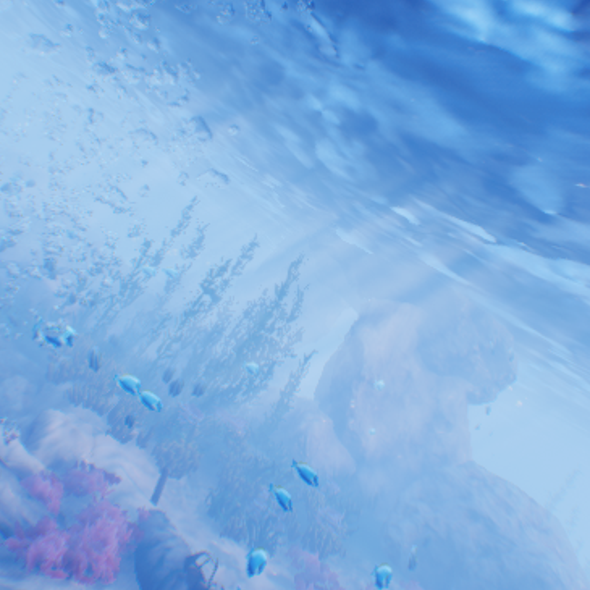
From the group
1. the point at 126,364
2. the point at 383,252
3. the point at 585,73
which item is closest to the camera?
the point at 585,73

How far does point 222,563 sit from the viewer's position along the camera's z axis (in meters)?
15.0

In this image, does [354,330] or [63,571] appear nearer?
[63,571]

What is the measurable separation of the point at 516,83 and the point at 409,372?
2014 centimetres

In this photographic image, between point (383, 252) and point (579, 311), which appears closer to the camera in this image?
point (579, 311)

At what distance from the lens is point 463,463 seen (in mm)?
25773

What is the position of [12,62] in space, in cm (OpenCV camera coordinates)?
(-3195, -2658, 5623)

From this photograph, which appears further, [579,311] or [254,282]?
[254,282]

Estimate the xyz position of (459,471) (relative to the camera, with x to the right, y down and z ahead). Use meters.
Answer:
(7.70, 7.91, 25.21)

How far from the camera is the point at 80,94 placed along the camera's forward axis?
47.7 m

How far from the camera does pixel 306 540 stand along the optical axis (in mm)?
18922

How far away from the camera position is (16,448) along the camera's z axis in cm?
1326

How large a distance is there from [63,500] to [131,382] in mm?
4487

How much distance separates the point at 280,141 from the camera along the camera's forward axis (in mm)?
23260

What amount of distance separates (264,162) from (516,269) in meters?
15.1

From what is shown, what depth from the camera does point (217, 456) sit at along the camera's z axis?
20218mm

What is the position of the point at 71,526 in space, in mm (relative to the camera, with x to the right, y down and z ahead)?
(-4570, 4621, 11634)

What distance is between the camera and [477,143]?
13.0m

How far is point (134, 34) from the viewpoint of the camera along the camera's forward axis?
70.6ft

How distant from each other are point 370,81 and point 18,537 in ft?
41.3

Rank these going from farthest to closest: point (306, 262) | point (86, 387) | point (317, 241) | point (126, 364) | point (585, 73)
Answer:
point (306, 262) > point (317, 241) > point (126, 364) > point (86, 387) > point (585, 73)

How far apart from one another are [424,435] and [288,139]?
16.7m

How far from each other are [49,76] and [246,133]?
3481cm
